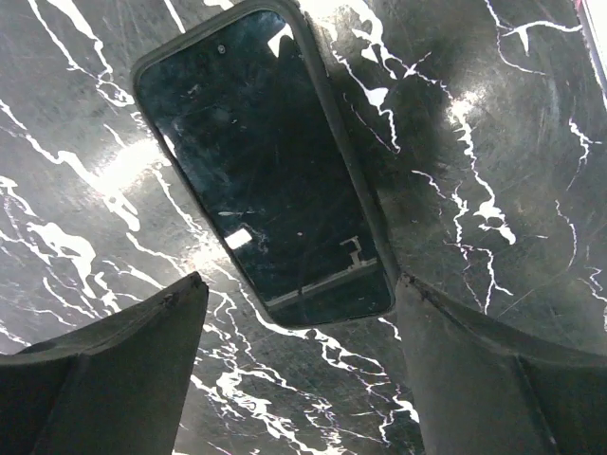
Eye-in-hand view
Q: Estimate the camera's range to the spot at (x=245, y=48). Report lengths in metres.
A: 0.131 metres.
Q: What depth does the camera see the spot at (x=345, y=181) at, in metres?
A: 0.153 metres.
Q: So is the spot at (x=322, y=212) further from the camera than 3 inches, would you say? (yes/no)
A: Yes.
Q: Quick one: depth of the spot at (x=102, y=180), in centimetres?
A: 18.7 centimetres.
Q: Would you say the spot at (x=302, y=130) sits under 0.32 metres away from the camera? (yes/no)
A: Yes.
